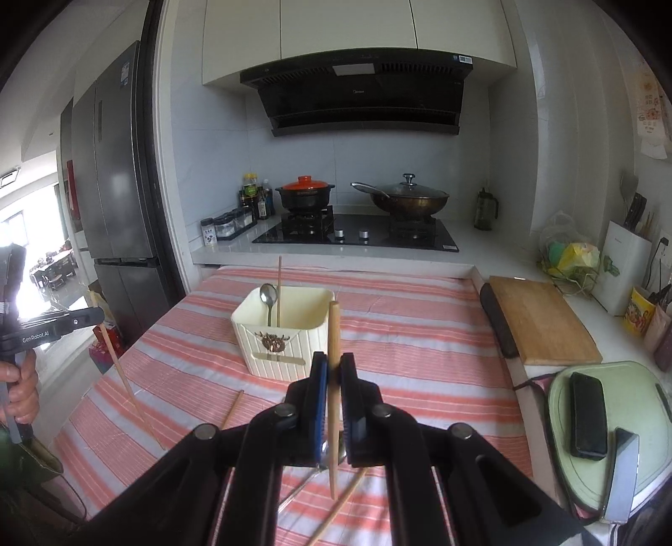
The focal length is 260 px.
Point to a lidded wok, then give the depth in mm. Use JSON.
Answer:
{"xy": [410, 199], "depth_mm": 824}

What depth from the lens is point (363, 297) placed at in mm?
679

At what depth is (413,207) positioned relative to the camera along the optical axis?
33.30 inches

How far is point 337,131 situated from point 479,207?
0.782 m

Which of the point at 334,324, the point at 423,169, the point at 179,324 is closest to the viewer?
the point at 334,324

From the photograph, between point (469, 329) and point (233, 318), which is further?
point (469, 329)

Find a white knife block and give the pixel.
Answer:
(626,268)

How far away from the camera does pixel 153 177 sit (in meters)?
0.719

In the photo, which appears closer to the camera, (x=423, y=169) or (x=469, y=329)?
(x=469, y=329)

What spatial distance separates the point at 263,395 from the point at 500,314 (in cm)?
50.8

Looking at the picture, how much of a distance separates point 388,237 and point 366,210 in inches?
15.93

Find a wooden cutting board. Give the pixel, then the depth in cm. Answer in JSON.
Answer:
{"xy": [542, 324], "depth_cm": 39.8}

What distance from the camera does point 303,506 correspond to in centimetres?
24.4

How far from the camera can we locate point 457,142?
989 mm

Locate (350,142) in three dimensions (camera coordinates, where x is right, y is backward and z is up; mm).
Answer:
(95, -1123, 729)

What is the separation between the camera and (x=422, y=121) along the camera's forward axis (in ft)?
3.046

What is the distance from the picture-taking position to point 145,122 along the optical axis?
0.610m

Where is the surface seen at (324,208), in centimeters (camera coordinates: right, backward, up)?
(-2.9, -106.0, 34.7)

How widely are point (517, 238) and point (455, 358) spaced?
64.4 centimetres

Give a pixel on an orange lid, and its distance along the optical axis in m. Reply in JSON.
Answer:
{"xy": [304, 183], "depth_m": 0.986}

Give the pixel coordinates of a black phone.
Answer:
(588,419)

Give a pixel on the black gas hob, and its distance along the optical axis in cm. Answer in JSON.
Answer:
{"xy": [357, 234], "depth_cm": 95.6}

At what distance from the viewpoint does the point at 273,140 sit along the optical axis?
1.189 meters
